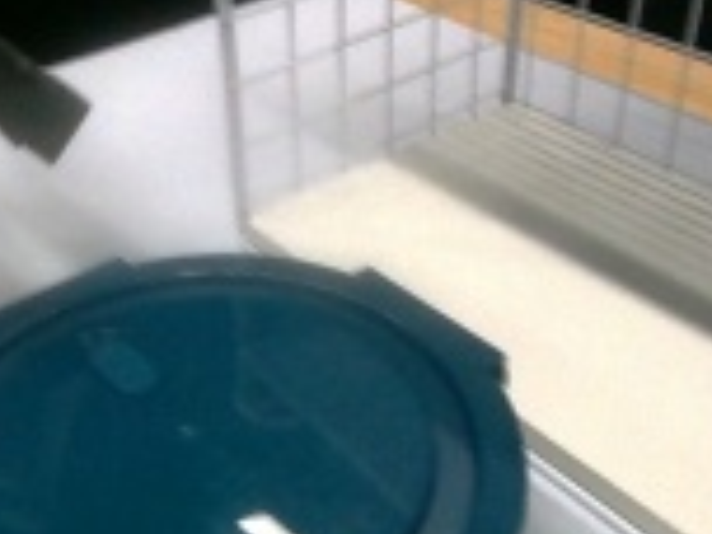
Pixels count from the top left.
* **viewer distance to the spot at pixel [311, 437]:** 23cm
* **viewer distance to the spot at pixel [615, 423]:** 31cm
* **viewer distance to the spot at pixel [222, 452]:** 22cm
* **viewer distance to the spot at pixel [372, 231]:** 40cm
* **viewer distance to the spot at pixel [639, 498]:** 29cm
